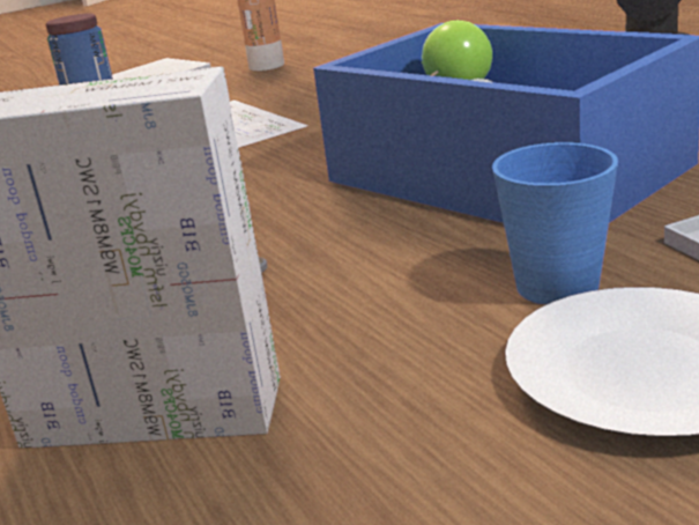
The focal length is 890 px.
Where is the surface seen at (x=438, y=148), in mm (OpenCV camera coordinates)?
(80, -102, 801)

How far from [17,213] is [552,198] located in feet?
1.101

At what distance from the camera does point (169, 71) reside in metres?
1.304

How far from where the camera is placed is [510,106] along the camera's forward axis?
72.6cm

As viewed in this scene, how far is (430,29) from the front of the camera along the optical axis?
975 millimetres

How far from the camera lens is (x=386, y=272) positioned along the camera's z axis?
2.363 feet

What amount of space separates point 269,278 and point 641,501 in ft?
1.222

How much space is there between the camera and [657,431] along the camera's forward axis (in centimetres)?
47.5

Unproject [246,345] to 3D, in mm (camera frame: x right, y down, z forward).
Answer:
(-60, 48, 513)

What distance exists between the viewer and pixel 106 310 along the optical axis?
50.8 cm

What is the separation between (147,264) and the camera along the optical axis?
19.42 inches

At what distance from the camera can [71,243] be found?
0.491 metres

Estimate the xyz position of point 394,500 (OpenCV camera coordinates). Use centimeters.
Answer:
(2.4, 12.6, 47.3)

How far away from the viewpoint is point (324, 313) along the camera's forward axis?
669 mm
